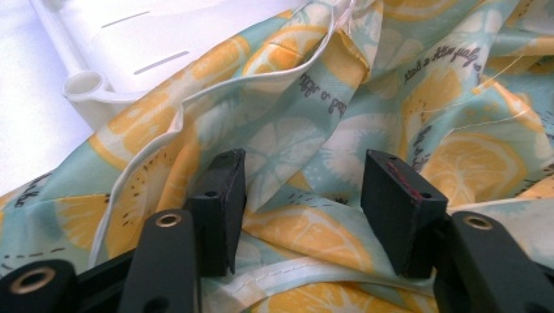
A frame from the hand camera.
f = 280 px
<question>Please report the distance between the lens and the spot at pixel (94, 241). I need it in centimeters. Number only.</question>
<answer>7.4</answer>
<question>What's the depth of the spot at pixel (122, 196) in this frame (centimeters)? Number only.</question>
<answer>7.5</answer>
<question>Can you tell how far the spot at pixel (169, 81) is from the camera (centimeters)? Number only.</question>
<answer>8.3</answer>
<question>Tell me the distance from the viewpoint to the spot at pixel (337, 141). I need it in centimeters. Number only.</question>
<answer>13.7</answer>
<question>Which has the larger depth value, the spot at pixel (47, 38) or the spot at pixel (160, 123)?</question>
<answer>spot at pixel (47, 38)</answer>
